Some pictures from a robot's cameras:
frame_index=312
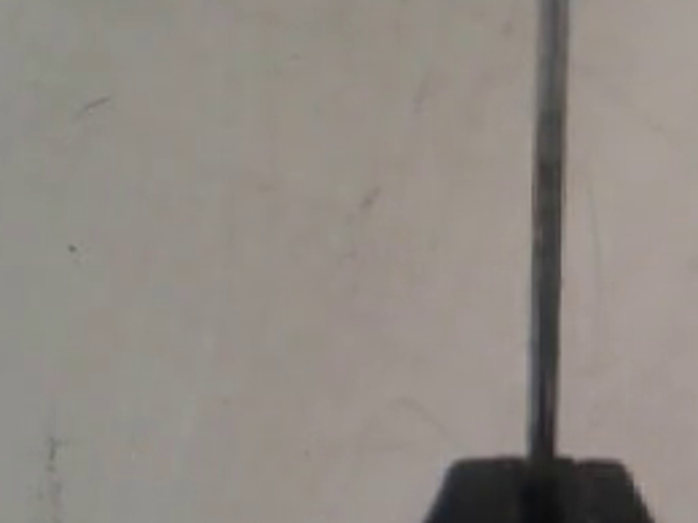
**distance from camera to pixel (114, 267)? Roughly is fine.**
~0.23 m.

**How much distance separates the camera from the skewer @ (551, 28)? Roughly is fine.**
~0.20 m.

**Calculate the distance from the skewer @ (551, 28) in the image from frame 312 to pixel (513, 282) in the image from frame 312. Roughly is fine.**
~0.04 m.

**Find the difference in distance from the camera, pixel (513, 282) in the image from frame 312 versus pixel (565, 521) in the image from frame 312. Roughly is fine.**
~0.11 m.

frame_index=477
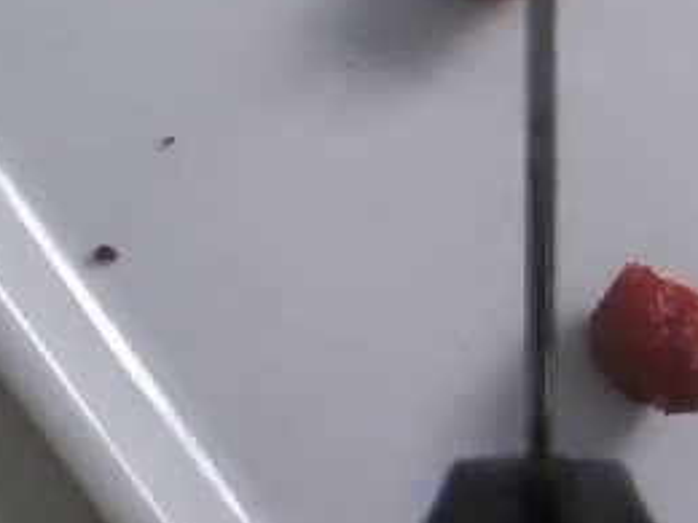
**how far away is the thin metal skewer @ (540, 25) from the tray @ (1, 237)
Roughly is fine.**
~0.10 m.

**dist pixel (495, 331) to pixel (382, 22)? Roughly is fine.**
~0.06 m.

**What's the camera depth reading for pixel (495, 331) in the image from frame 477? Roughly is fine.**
~0.23 m.

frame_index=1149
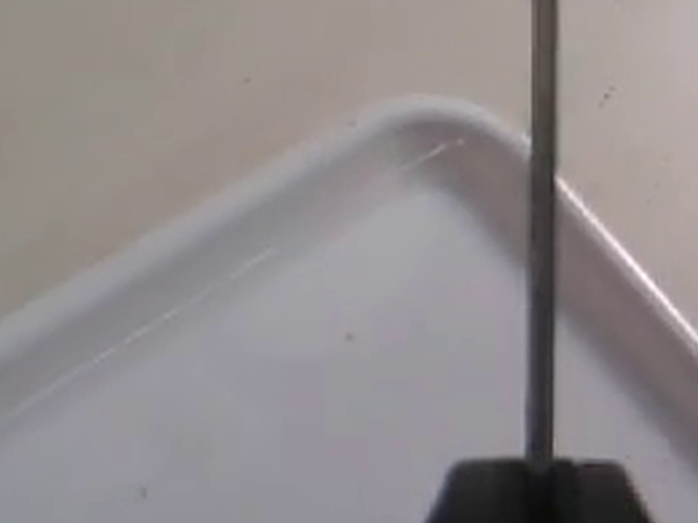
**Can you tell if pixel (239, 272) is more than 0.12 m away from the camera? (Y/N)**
Y.

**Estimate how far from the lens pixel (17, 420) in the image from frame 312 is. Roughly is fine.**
~0.24 m.

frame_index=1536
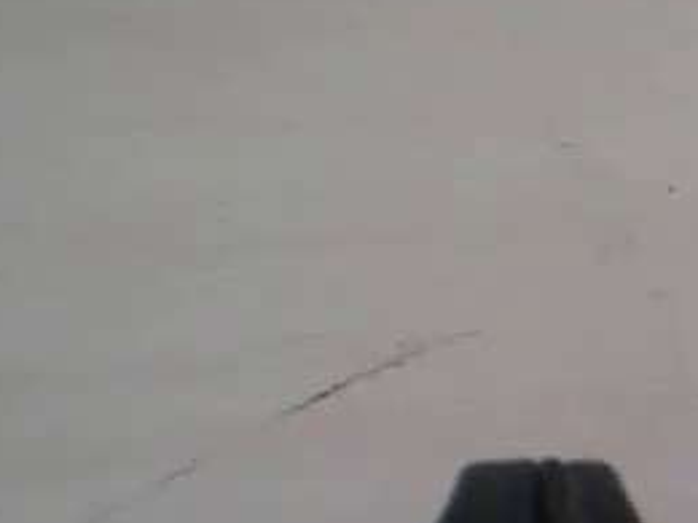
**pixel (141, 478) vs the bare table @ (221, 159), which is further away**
The bare table @ (221, 159).

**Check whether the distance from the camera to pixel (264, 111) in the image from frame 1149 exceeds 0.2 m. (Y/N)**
Y.

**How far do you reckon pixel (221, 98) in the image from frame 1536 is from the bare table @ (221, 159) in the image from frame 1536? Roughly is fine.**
~0.04 m.

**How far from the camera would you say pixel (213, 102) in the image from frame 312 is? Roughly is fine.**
~0.21 m.

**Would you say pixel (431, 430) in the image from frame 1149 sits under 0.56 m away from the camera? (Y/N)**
Y.

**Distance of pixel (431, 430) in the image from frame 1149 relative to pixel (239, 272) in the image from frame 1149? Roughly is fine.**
~0.05 m.

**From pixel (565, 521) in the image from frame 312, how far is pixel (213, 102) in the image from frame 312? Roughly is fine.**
~0.13 m.

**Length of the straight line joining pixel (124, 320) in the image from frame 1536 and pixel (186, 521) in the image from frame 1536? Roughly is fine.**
~0.08 m.

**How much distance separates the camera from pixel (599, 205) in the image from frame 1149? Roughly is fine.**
~0.31 m.

